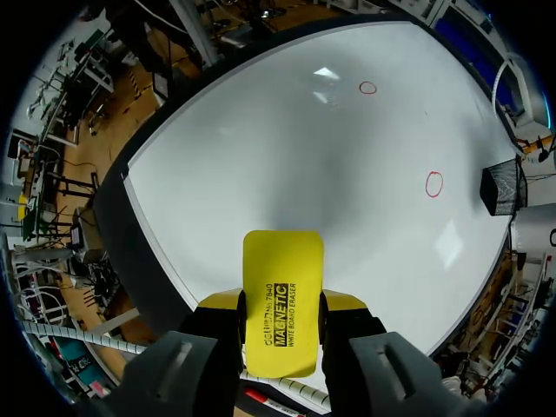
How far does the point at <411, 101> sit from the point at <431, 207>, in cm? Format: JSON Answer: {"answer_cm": 16.9}
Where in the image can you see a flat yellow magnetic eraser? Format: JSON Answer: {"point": [281, 287]}
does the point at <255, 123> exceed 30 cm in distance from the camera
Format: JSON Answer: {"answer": false}
